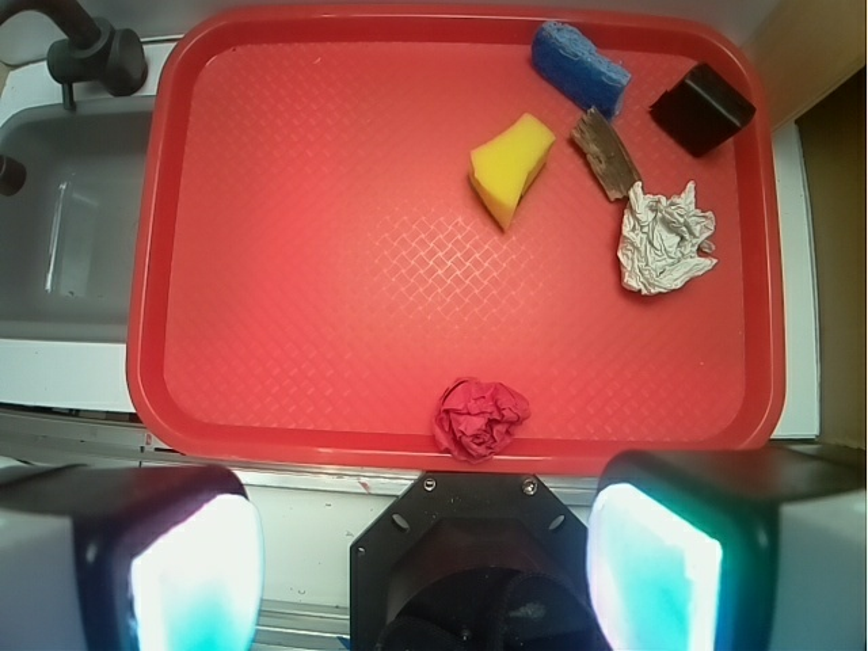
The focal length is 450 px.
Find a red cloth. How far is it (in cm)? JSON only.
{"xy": [482, 419], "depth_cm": 26.3}
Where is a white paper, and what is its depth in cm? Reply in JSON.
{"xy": [665, 240], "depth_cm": 27.6}
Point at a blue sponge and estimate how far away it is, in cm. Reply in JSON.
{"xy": [582, 69], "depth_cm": 28.4}
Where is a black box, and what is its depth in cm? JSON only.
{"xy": [701, 110], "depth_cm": 26.7}
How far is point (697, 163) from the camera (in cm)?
29.9
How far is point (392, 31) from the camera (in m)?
0.309
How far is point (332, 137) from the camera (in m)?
0.308
